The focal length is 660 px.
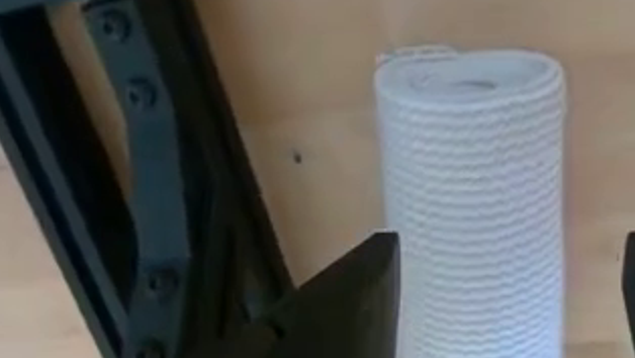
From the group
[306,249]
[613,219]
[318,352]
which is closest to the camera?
[318,352]

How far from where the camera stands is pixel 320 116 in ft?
0.673

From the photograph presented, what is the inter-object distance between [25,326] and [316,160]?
0.156 metres

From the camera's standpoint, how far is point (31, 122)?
222mm

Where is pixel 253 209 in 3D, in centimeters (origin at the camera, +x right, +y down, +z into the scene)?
(-1.9, 1.0, 22.0)

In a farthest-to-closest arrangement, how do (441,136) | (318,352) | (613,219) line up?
1. (613,219)
2. (441,136)
3. (318,352)

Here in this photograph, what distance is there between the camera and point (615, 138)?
176 mm

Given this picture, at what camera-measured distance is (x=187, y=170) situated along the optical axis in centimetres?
19.8

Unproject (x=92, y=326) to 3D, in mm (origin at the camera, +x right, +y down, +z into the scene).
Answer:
(-76, 51, 246)

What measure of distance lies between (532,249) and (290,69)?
0.296ft

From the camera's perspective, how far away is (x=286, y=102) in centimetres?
20.7

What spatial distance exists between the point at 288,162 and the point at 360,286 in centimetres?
13.5

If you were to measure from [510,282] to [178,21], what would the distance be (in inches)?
4.73

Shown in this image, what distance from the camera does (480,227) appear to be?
0.522 feet

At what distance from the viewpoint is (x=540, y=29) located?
171mm

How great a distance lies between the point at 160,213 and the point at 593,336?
14.1 cm

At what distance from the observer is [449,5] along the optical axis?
17.7 cm

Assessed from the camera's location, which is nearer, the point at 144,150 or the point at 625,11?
the point at 625,11

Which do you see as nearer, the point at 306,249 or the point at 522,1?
the point at 522,1

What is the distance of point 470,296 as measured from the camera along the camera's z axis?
166 mm

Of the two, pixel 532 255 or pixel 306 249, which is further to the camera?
pixel 306 249

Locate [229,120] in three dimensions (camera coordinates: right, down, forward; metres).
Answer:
(-0.026, -0.019, 0.213)

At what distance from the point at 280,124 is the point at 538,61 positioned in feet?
0.275
